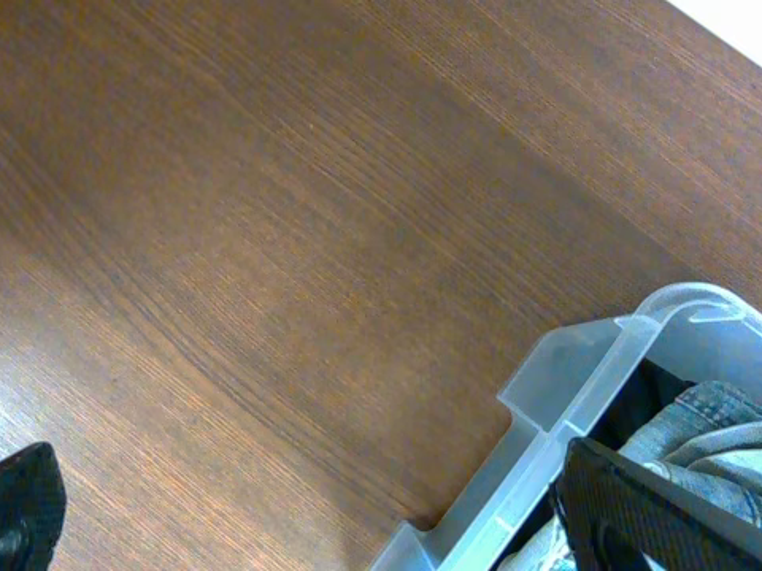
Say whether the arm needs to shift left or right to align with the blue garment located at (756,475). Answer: right
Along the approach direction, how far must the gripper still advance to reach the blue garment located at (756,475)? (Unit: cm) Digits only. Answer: 16.2
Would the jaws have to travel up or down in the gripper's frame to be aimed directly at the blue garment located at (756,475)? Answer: down
